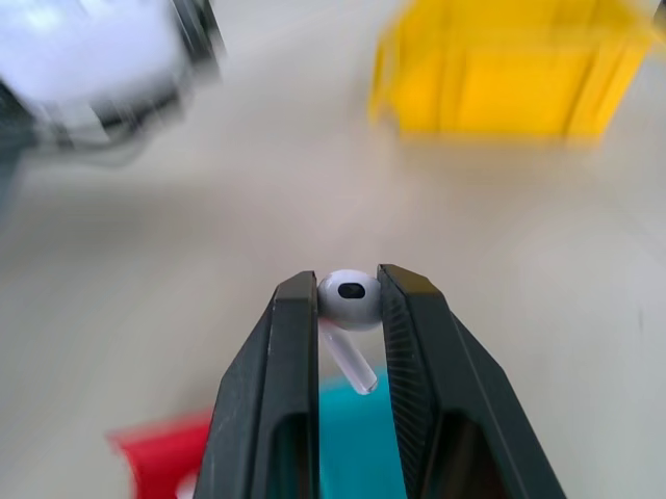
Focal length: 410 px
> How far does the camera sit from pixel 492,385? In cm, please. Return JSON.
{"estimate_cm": 6.3}
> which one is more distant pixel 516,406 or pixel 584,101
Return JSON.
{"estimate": "pixel 584,101"}
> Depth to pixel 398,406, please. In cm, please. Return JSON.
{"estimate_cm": 7.5}
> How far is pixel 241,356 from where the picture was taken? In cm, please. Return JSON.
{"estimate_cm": 6.9}
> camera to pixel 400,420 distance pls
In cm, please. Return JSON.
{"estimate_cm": 7.4}
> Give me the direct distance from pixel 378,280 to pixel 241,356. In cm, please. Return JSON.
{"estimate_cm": 4.2}
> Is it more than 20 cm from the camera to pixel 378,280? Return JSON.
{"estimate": false}
